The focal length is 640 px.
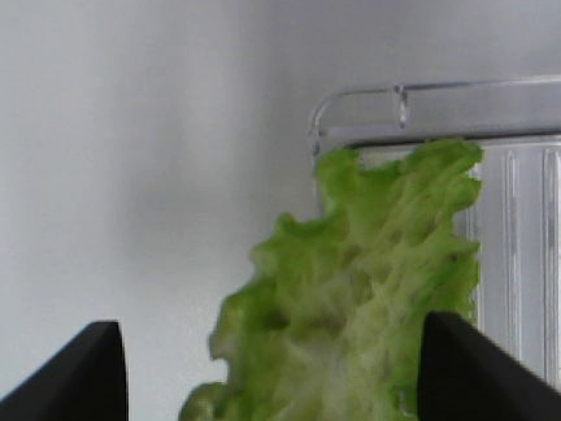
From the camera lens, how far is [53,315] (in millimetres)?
193

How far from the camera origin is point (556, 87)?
192mm

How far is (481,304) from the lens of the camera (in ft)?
0.65

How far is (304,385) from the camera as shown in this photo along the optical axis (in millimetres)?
129

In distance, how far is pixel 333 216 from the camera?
0.12 meters

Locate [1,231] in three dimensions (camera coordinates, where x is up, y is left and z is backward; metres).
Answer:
(-0.006, 0.082, -0.189)

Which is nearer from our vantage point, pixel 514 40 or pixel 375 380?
pixel 375 380

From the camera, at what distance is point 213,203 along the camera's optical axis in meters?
0.19

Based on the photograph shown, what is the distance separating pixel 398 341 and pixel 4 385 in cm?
11.9

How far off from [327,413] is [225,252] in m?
0.07

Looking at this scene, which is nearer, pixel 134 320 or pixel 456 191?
pixel 456 191

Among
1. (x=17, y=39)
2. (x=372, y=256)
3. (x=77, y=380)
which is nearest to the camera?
(x=77, y=380)

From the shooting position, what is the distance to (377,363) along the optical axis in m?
0.16

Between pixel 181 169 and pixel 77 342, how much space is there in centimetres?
9.0

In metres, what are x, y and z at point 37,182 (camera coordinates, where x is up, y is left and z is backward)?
(0.008, 0.071, -0.187)

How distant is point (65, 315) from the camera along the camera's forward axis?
19.3cm

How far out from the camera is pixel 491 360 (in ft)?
0.32

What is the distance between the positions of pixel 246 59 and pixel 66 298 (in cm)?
8.9

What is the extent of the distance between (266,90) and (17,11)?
0.07m

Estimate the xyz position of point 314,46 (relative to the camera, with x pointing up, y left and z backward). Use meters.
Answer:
(0.048, -0.010, -0.186)

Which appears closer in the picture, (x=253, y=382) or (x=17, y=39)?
(x=253, y=382)

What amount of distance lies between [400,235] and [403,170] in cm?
2.0

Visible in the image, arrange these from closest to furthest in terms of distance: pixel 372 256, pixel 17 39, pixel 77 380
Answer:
1. pixel 77 380
2. pixel 372 256
3. pixel 17 39
